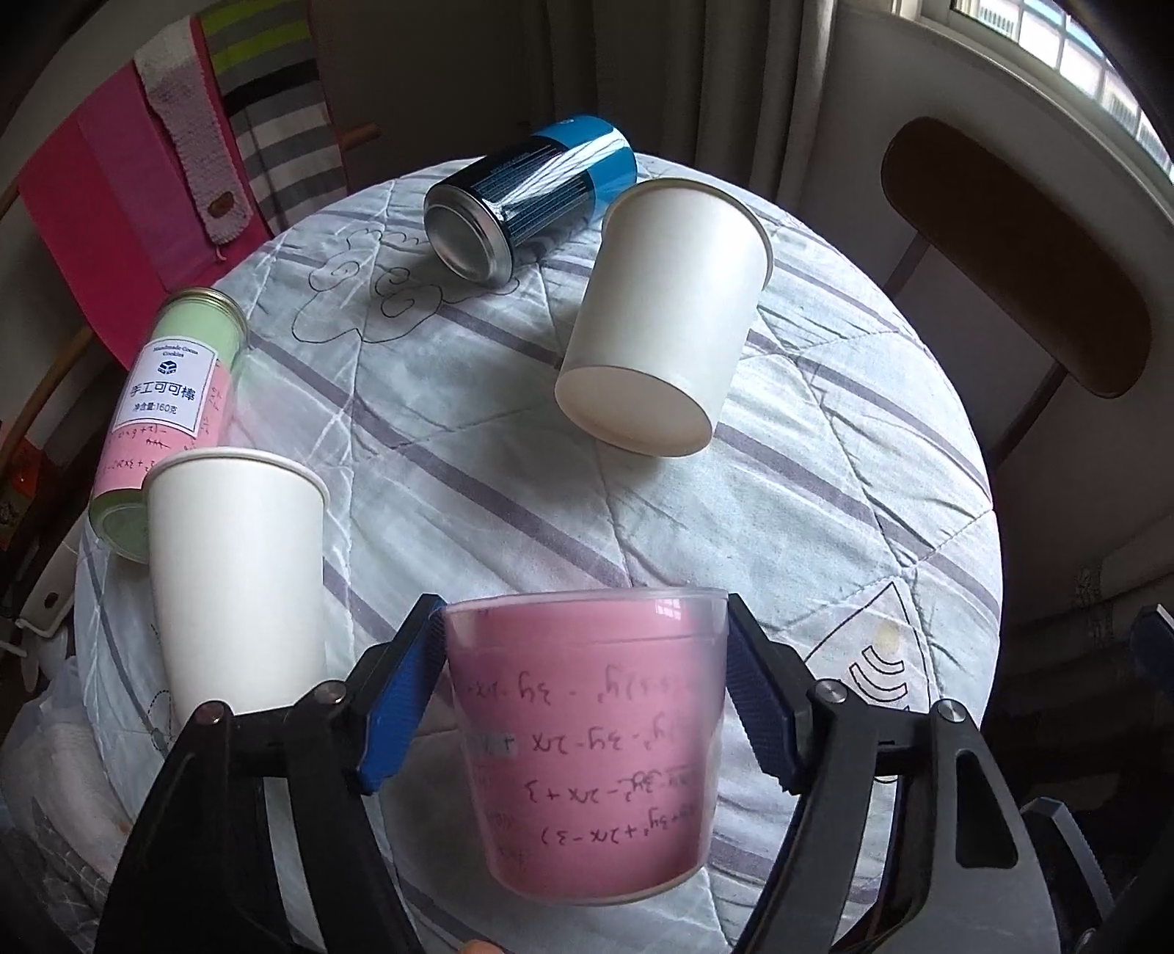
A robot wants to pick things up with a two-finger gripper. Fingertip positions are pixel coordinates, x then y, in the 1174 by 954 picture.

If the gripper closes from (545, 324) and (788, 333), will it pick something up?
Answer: Yes

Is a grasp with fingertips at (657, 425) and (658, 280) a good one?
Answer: No

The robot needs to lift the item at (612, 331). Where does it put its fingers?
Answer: [[561, 296], [778, 346]]

